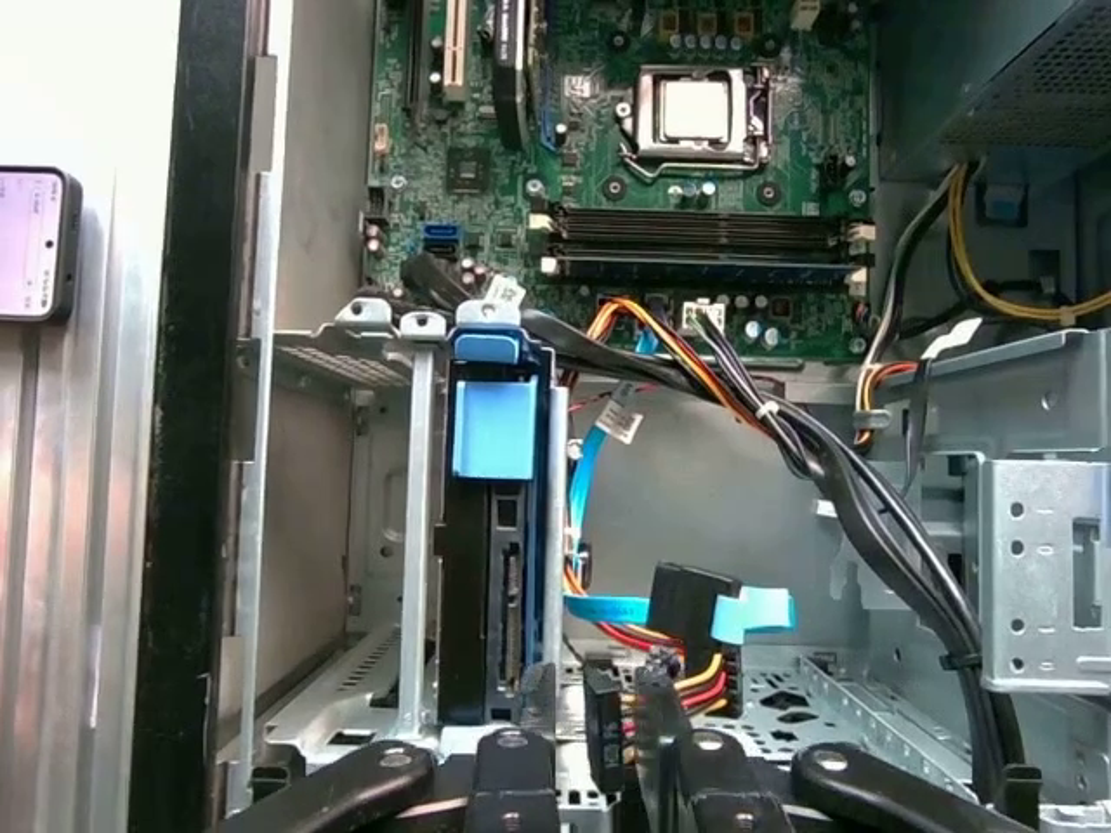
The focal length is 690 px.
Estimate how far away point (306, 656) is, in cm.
26.5
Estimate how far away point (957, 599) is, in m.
0.21
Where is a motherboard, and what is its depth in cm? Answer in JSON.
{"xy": [584, 151], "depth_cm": 33.3}
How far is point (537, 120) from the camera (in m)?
0.31
